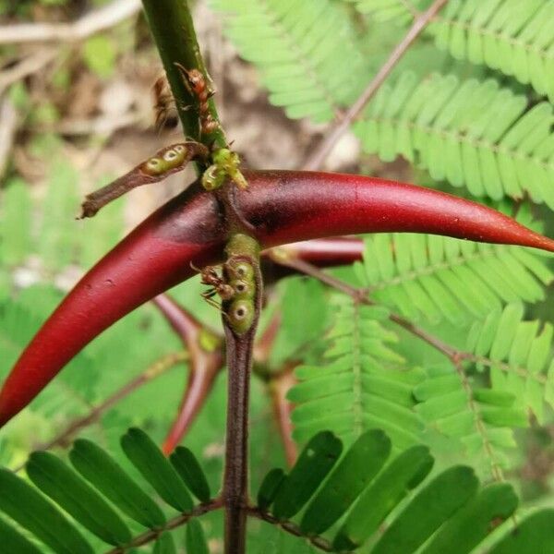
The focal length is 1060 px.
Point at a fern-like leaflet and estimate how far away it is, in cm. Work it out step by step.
Position in the image: (450, 276)
Edge pixels: (357, 270), (551, 280)
Size in pixels = sqrt((551 - 357)**2 + (280 - 270)**2) = 194 px
True size ~ 3.0 cm
Depth = focal length * true size / size in pixels = 1060 * 3.0 / 194 = 16.4 cm
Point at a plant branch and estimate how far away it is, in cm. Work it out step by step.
Position in the image: (367, 301)
Edge pixels: (282, 258), (466, 356)
Size in pixels = sqrt((466 - 282)**2 + (356 - 258)**2) = 208 px
True size ~ 3.3 cm
Depth = focal length * true size / size in pixels = 1060 * 3.3 / 208 = 16.8 cm
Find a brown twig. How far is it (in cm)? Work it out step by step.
Position in the image: (114, 400)
Edge pixels: (14, 470), (186, 352)
Size in pixels = sqrt((186 - 14)**2 + (470 - 352)**2) = 209 px
True size ~ 3.8 cm
Depth = focal length * true size / size in pixels = 1060 * 3.8 / 209 = 19.3 cm
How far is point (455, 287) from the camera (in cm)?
16.3
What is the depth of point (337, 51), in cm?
17.9
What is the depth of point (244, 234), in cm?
12.5
